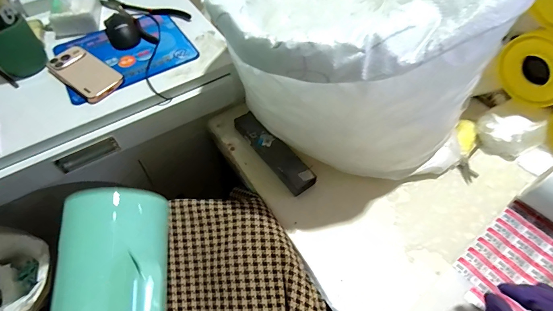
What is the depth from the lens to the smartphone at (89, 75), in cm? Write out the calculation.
Edge pixels: (59, 53), (111, 93)
Actual size across the line of sight ≈ 12.4 cm
Size in the image = √((111 - 59)² + (93 - 53)²) = 66 px
Focal length ≈ 300 px
Depth = focal length × actual size / size in the image = 300 × 12.4 / 66 = 56.4 cm
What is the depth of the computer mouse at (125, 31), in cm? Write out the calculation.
Edge pixels: (121, 13), (121, 50)
Actual size across the line of sight ≈ 7.9 cm
Size in the image = 50 - 13 = 37 px
Depth = focal length × actual size / size in the image = 300 × 7.9 / 37 = 64.1 cm
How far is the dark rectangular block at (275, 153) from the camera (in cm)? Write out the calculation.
Edge pixels: (243, 114), (308, 189)
Actual size across the line of sight ≈ 19.2 cm
Size in the image = √((308 - 243)² + (189 - 114)²) = 99 px
Depth = focal length × actual size / size in the image = 300 × 19.2 / 99 = 58.2 cm
